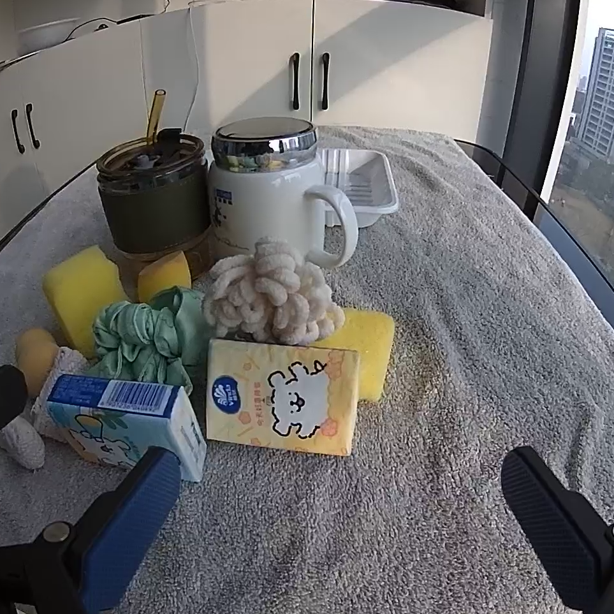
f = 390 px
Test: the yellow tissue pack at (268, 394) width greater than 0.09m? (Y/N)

N

